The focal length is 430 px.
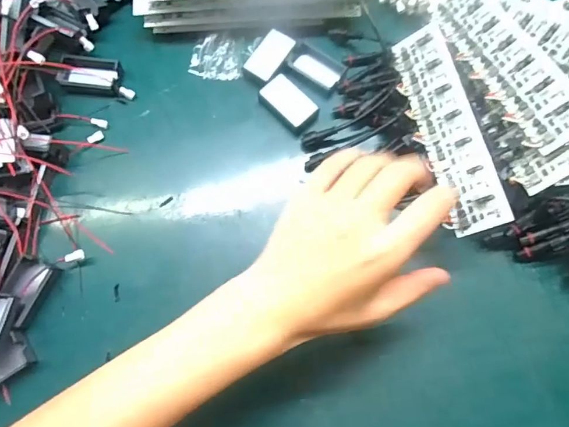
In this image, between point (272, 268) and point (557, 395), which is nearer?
point (272, 268)

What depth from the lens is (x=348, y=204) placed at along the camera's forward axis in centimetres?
25.2

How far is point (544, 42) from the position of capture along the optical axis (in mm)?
329

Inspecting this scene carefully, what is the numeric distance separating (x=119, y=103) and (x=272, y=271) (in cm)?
25.1

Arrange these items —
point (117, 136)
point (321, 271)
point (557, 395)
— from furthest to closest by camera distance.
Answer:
point (117, 136), point (557, 395), point (321, 271)

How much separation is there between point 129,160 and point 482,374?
34.7 cm

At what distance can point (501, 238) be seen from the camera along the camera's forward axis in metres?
0.35

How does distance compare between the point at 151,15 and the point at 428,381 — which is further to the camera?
the point at 151,15

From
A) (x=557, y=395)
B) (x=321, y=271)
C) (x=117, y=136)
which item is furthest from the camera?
(x=117, y=136)

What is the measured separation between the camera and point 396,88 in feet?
1.18

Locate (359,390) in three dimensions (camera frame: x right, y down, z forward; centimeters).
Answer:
(5.8, 13.7, 33.4)

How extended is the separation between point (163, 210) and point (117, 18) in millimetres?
205

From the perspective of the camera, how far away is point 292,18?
0.40 metres

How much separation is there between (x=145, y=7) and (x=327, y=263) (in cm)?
30.6

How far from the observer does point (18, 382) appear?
339 millimetres

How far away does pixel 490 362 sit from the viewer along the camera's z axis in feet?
1.11

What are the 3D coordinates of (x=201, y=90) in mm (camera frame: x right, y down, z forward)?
(-79, -117, 406)

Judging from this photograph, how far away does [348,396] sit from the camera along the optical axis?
334 mm

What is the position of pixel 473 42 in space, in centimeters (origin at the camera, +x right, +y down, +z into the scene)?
(15.5, -14.0, 34.5)

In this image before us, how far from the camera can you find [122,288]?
359mm

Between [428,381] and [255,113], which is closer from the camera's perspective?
[428,381]

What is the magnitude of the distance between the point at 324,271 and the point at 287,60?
0.23 metres

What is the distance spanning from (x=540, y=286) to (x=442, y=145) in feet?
0.48
